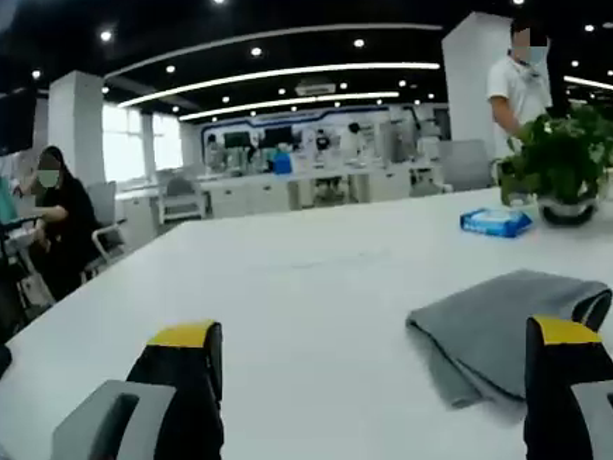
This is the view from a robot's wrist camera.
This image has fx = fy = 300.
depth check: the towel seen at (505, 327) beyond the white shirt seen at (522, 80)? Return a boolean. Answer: False
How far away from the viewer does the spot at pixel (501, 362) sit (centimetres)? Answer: 21.3
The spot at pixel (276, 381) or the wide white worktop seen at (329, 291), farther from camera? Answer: wide white worktop seen at (329, 291)
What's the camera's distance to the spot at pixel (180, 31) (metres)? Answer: 3.184
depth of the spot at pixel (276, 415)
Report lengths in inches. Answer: 9.7
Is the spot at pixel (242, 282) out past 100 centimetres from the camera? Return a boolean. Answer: False
